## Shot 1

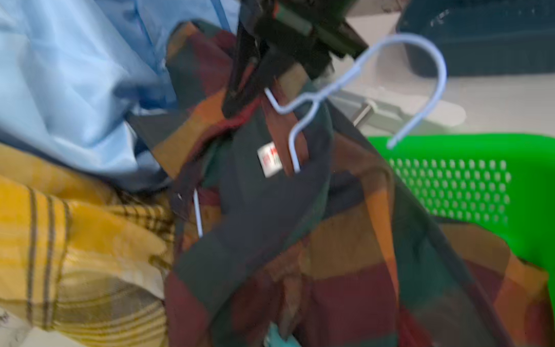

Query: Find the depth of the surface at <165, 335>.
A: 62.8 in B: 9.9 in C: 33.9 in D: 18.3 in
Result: B: 9.9 in
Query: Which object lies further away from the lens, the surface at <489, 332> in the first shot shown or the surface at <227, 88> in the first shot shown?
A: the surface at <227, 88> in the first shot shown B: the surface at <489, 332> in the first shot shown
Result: A: the surface at <227, 88> in the first shot shown
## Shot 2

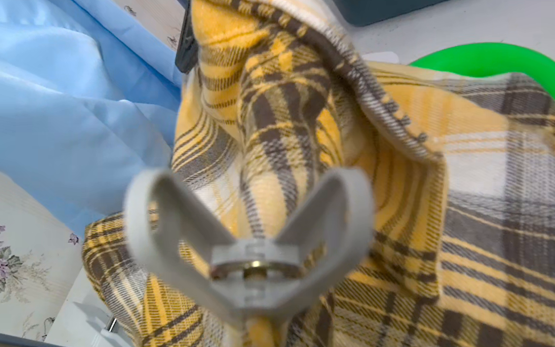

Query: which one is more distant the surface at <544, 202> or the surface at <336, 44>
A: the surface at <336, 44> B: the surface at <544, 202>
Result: B: the surface at <544, 202>
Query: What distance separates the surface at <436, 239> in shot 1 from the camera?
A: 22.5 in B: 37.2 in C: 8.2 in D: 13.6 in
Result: C: 8.2 in
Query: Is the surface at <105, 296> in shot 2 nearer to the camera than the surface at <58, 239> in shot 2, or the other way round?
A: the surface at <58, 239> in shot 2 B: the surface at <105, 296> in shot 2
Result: B: the surface at <105, 296> in shot 2
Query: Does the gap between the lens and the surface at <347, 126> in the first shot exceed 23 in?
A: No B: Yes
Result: A: No
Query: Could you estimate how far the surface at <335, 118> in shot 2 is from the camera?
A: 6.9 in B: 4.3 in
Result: B: 4.3 in
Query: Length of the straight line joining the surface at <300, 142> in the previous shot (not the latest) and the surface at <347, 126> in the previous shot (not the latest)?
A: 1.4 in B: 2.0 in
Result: A: 1.4 in
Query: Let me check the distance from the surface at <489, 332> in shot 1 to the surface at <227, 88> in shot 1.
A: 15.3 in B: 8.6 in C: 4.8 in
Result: B: 8.6 in
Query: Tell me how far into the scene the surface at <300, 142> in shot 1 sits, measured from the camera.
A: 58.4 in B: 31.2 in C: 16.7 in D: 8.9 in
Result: D: 8.9 in
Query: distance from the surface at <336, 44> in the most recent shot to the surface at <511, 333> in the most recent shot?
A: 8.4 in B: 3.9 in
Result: B: 3.9 in
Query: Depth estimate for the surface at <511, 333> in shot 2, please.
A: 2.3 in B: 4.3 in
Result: B: 4.3 in
